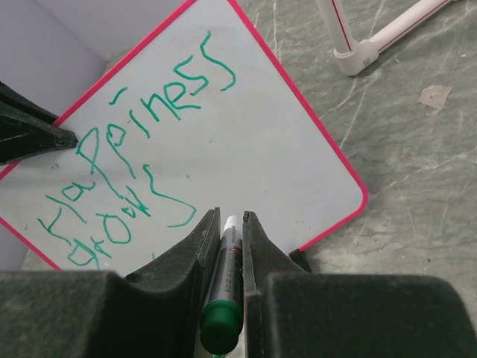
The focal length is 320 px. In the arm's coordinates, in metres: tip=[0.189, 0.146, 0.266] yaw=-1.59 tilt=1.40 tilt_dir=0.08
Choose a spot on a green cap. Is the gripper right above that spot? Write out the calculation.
Green cap: at (221, 316)
Spot straight below the gripper: (365, 296)
Offset right in the image ≈ 0.028 m (measured parallel to the ground, though from here the point appears left of the landing spot)
Offset up in the image ≈ -0.047 m
Image right, in the arm's axes = (cos(yaw), sin(yaw)) = (cos(-1.59), sin(-1.59)) = (-0.019, -1.000)
Image up, in the arm's axes = (-sin(yaw), cos(yaw)) = (1.000, -0.019)
Move = offset right × image right + offset up × image up = 0.028 × (-0.019, -1.000) + (-0.047) × (1.000, -0.019) = (-0.048, -0.027) m
Target = tip + move = (0.189, 0.146) + (-0.048, -0.027) = (0.141, 0.119) m
Length of the move = √((-0.048)² + (-0.027)²) = 0.055 m
Lined up (within 0.02 m)? 0.055 ≥ 0.02, so no
